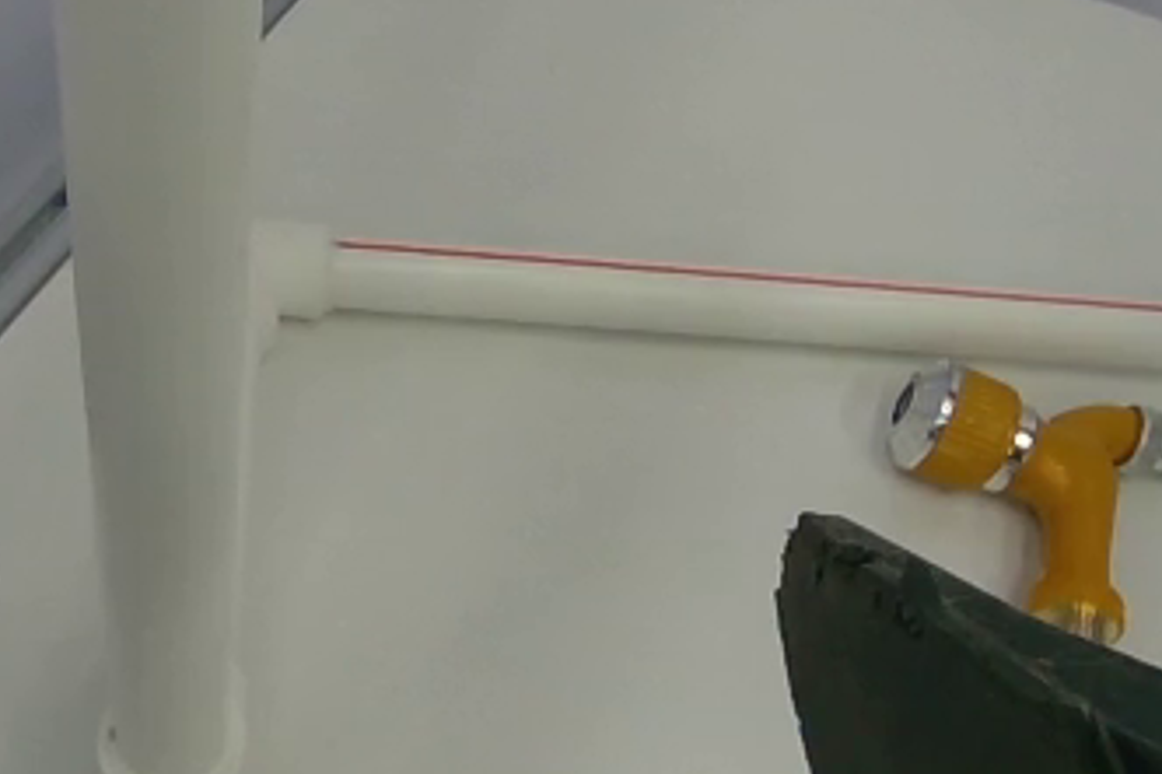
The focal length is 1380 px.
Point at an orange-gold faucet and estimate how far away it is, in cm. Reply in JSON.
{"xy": [960, 432], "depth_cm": 42.4}
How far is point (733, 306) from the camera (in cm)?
47.3
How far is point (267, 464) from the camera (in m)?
0.423
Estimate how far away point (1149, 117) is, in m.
0.588
